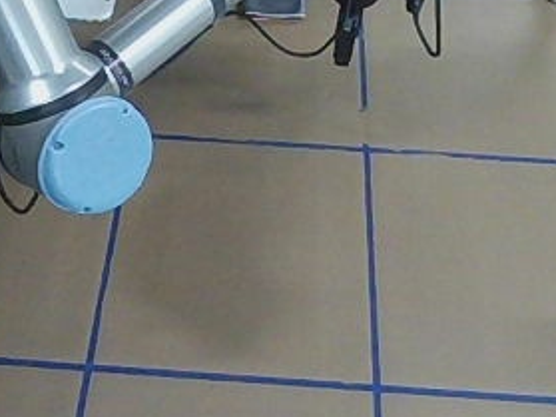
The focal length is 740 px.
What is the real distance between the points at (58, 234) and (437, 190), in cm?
60.8
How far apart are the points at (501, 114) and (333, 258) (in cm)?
42.2
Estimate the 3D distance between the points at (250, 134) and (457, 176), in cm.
34.9
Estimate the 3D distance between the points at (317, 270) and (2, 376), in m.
0.475
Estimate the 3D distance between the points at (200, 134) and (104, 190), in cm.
55.3
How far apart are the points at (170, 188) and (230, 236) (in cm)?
13.0
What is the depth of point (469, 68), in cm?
134.6
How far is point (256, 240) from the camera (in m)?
1.135
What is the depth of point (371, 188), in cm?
119.3
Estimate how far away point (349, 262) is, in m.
1.116
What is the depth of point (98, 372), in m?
1.019
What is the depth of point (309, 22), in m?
1.406
